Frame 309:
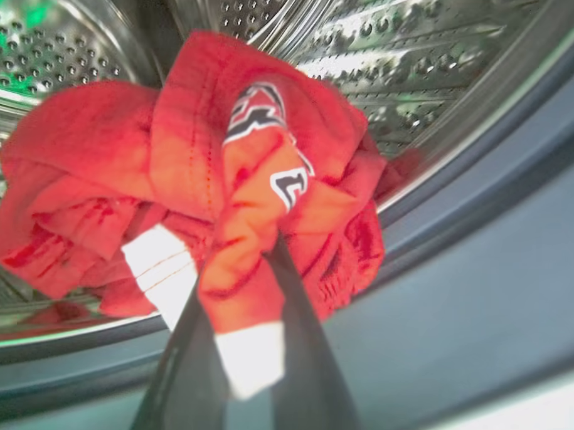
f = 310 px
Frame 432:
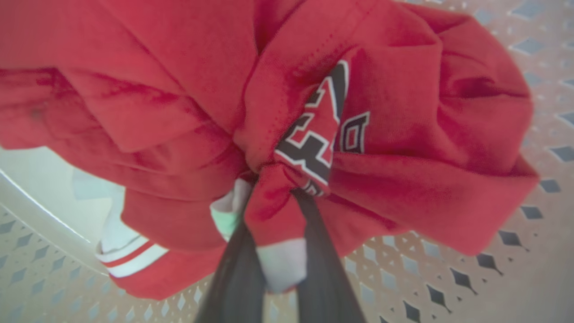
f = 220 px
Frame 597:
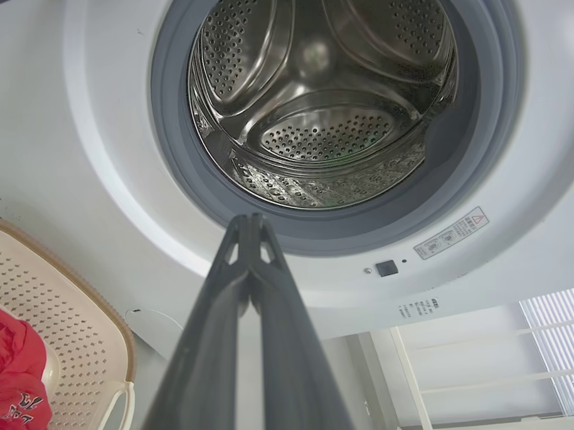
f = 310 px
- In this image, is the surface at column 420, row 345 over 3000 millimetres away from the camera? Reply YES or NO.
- NO
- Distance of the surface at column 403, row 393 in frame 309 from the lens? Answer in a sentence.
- The camera depth at the surface at column 403, row 393 in frame 309 is 132 millimetres.
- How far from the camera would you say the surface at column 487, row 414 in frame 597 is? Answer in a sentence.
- The surface at column 487, row 414 in frame 597 lies at roughly 1851 millimetres from the camera.
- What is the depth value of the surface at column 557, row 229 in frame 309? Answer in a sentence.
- From the lens, the surface at column 557, row 229 in frame 309 is about 117 millimetres away.
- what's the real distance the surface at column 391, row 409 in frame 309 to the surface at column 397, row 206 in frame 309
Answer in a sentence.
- The 3D distance between the surface at column 391, row 409 in frame 309 and the surface at column 397, row 206 in frame 309 comes to 90 millimetres.
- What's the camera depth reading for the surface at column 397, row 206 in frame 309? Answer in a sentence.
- The z-distance from the camera to the surface at column 397, row 206 in frame 309 is 163 millimetres.
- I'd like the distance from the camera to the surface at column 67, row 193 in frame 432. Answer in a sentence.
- The depth of the surface at column 67, row 193 in frame 432 is 150 millimetres.
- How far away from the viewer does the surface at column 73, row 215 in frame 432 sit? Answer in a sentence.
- The estimated depth of the surface at column 73, row 215 in frame 432 from the camera is 152 millimetres.
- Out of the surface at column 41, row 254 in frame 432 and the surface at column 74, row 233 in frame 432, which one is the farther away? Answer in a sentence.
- Comparing how far the surface at column 41, row 254 in frame 432 and the surface at column 74, row 233 in frame 432 are from the camera, the farther is the surface at column 74, row 233 in frame 432.
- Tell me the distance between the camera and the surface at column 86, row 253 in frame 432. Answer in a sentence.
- The distance between the lens and the surface at column 86, row 253 in frame 432 is 155 millimetres.
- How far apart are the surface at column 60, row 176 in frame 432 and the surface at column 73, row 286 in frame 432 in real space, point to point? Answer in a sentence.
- The surface at column 73, row 286 in frame 432 lies at a distance from the surface at column 60, row 176 in frame 432 of about 73 millimetres.
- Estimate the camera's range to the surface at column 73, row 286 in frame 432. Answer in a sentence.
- Along the camera's viewing axis, the surface at column 73, row 286 in frame 432 is 136 millimetres out.
